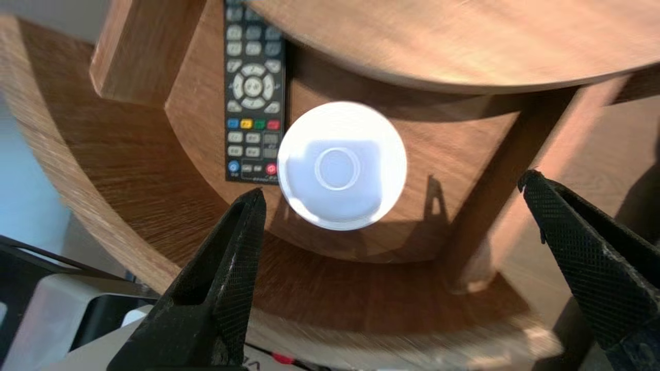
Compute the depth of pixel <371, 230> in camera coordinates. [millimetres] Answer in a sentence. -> Its depth is about 265 mm.
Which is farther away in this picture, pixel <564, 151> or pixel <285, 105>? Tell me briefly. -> Looks like pixel <285, 105>.
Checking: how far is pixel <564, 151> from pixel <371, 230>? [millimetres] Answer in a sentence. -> They're about 139 mm apart.
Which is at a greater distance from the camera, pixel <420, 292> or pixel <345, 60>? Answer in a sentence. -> Pixel <420, 292> is deeper.
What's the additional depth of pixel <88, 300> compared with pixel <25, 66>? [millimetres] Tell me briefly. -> by 85 mm
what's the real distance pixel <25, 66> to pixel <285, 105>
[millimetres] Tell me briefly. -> Close to 156 mm.
